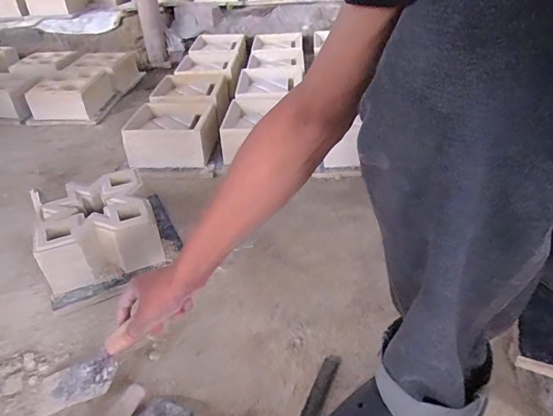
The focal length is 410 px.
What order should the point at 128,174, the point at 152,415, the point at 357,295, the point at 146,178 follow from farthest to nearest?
the point at 146,178 → the point at 128,174 → the point at 357,295 → the point at 152,415

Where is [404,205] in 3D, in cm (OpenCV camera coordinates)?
(8.6, -0.2, 28.0)

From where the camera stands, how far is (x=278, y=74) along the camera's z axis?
1.438 metres

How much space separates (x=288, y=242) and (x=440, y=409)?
0.485 metres

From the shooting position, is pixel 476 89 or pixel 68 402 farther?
pixel 68 402

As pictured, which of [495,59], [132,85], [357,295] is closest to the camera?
[495,59]

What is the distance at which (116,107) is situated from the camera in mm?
1519

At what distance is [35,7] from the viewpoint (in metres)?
2.147

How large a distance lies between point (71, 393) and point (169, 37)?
70.04 inches

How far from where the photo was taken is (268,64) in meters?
1.548

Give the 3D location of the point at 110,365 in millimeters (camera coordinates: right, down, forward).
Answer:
(-240, 227, 599)

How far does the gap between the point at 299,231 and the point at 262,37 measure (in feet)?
4.025

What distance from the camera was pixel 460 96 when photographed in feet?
0.676

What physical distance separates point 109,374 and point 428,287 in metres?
0.494

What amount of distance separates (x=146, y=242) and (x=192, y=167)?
0.355m

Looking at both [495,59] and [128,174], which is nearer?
[495,59]

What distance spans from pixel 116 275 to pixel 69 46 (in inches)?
64.42

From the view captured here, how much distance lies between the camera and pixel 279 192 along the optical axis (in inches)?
17.81

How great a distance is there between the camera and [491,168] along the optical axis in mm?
227

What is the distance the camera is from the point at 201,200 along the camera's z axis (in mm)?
1010

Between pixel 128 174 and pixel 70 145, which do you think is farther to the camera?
pixel 70 145

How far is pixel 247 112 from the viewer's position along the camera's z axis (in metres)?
1.186

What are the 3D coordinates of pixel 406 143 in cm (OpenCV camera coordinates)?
(7.5, -3.8, 24.1)
